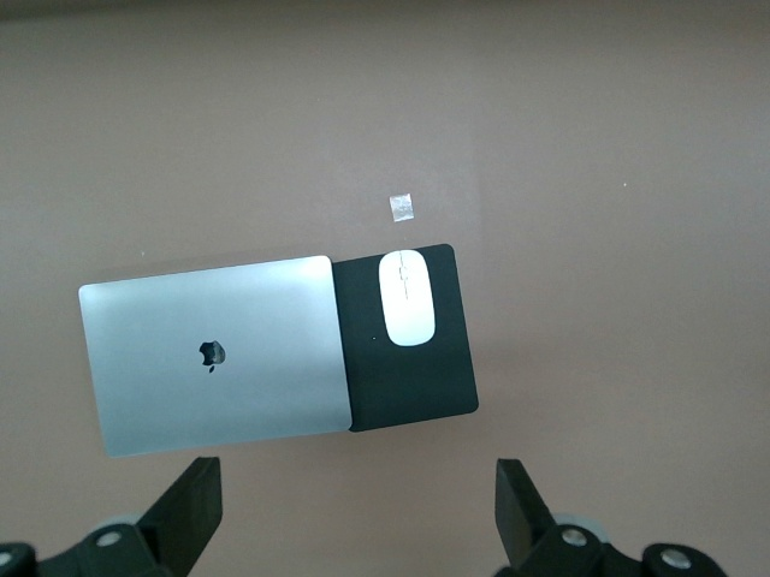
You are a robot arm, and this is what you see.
If you cut out the white mouse located at 404,281 and the silver laptop located at 218,355 and pasted them in a row keeping their left-to-right order, which would be leftmost, the white mouse located at 404,281 or the silver laptop located at 218,355?
The silver laptop.
In the camera image, the silver laptop located at 218,355 is absent from which side of the white mouse located at 404,281: right or left?
Right.
Which would need a smaller patch of clear table to be put down, the white mouse located at 404,281 or the silver laptop located at 218,355?
The white mouse.
If the left arm grips the silver laptop located at 218,355 across its width and the right arm grips the white mouse located at 404,281 the same way, which arm's gripper is open wider, right arm or left arm?
Left arm.
